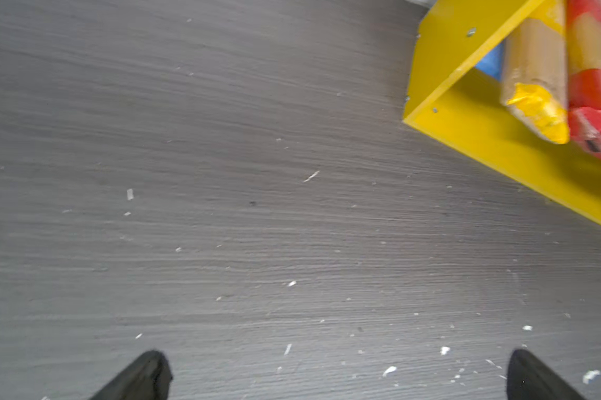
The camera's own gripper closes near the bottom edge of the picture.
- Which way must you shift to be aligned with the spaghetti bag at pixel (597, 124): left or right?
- To bring the tool in line with the spaghetti bag at pixel (597, 124), nudge it right.
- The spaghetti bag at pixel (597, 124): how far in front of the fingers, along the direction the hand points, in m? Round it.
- The remaining forward travel before the fingers are even with the spaghetti bag at pixel (597, 124) is 0.28 m.
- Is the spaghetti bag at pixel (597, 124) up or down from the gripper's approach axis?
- In the gripper's own frame, the vertical direction toward the spaghetti bag at pixel (597, 124) is down.
